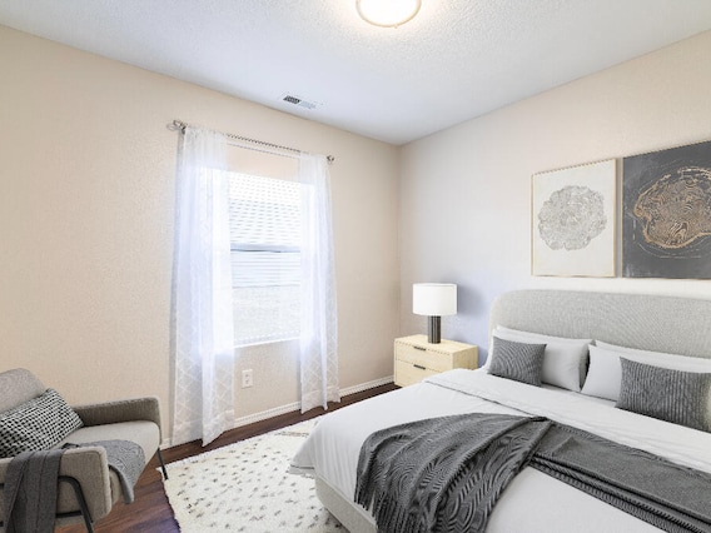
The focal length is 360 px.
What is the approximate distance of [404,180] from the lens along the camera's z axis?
4197mm

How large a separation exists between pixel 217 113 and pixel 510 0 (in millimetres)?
2244

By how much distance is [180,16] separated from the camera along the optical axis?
6.93 ft

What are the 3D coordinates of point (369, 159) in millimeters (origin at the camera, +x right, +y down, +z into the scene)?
(167, -1176, 4004)

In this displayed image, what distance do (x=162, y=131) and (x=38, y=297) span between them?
54.1 inches

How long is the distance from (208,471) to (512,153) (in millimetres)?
3372

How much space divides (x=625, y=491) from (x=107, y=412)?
253cm

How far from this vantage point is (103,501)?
5.15 ft

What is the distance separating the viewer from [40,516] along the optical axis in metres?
1.51

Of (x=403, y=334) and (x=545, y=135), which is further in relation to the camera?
(x=403, y=334)

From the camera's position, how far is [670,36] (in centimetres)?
217

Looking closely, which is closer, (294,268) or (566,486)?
(566,486)

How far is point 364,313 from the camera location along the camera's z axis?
396 centimetres

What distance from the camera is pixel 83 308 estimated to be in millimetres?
2480

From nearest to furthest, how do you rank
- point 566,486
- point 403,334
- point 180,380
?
point 566,486
point 180,380
point 403,334

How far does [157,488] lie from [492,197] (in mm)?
3322

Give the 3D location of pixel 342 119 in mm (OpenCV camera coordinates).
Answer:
(-118, -1409, 3500)

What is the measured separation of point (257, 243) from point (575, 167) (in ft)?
8.69

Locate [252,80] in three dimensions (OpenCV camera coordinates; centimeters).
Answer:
(-78, -141, 280)

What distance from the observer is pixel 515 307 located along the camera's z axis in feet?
9.78

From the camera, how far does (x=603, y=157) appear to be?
8.41 ft

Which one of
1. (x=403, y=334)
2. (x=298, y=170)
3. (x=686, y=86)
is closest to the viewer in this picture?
(x=686, y=86)

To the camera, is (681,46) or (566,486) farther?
(681,46)
